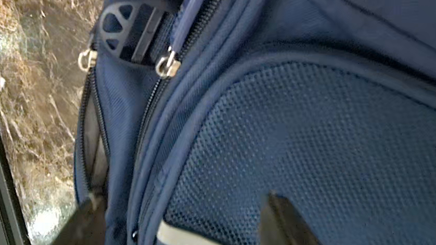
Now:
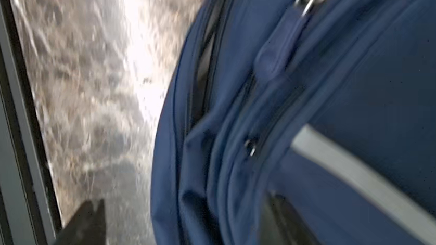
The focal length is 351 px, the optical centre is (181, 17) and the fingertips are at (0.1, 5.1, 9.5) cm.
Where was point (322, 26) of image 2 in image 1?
[155, 135]
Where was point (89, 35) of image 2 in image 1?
[49, 123]
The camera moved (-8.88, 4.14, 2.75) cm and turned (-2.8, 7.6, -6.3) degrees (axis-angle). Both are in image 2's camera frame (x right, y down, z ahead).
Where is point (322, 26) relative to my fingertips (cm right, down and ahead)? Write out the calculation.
Same point in image 1: (155, 135)
Lens distortion: small
With the camera's turn undone = (155, 135) rotated by (2.8, -7.6, 6.3) degrees = (96, 112)
Disparity in x = 96 - 322 = -226 px
Pixels from centre = 96 - 181 = -85 px
Depth = (focal length · move right - pixels from centre · move ahead) / disparity = (351 · (-8.88) - (-85) · 2.75) / (-226) = (-3116.88 - (-233.75)) / (-226) = -2883.13 / (-226) = 12.8 cm
Right of the camera = (x - centre x) · depth / focal length = (322 - 181) · 12.8 / 351 = 5.1 cm
Down from the camera = (y - centre y) · depth / focal length = (26 - 17) · 12.8 / 351 = 0.3 cm
From the fingertips = (right, down, depth) - fingertips = (5.1, 0.3, 12.8) - (0.1, 5.1, 9.5) = (5.0, -4.8, 3.3) cm
Between the fingers? no
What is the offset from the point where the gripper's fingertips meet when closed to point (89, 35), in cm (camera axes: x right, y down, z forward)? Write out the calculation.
Same point in image 1: (49, 123)
Lens distortion: small
With the camera's turn undone = (49, 123) rotated by (2.8, -7.6, 6.3) degrees = (-16, 92)
Disparity in x = -16 - 89 = -105 px
Pixels from centre = -16 - 181 = -197 px
Depth = (focal length · move right - pixels from centre · move ahead) / disparity = (351 · (-8.88) - (-197) · 2.75) / (-105) = (-3116.88 - (-541.75)) / (-105) = -2575.13 / (-105) = 24.5 cm
Right of the camera = (x - centre x) · depth / focal length = (89 - 181) · 24.5 / 351 = -6.4 cm
Down from the camera = (y - centre y) · depth / focal length = (35 - 17) · 24.5 / 351 = 1.3 cm
From the fingertips = (right, down, depth) - fingertips = (-6.4, 1.3, 24.5) - (0.1, 5.1, 9.5) = (-6.5, -3.8, 15.0) cm
Between the fingers? no
